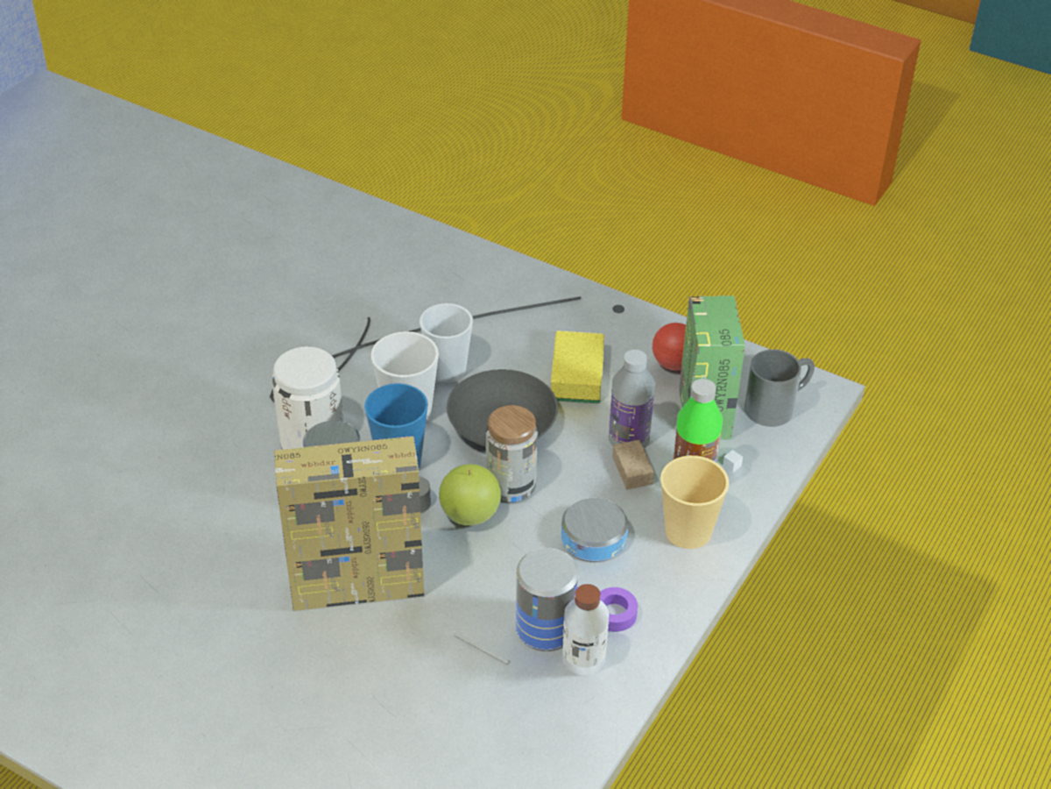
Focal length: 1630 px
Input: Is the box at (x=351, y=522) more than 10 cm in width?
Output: yep
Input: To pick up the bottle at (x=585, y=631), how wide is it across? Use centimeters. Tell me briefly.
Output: Probably around 5 cm.
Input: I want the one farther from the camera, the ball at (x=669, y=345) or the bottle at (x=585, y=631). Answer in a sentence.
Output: The ball, it's more distant.
